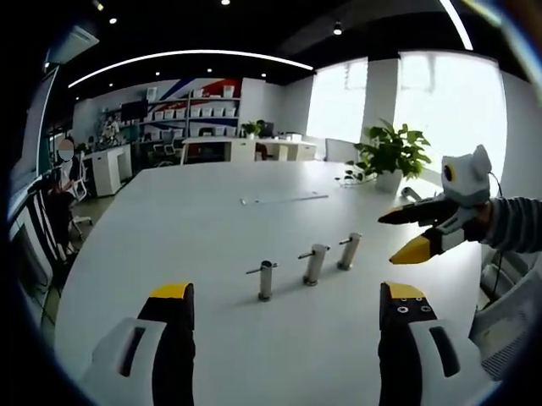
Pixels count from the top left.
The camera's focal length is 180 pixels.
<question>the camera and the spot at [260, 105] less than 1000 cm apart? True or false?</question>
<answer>true</answer>
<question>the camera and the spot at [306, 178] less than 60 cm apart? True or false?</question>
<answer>false</answer>
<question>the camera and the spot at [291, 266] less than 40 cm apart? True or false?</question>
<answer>true</answer>
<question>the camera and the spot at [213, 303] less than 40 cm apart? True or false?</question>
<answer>true</answer>
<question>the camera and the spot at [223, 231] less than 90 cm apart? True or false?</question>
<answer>true</answer>
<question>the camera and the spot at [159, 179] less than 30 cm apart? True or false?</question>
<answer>false</answer>
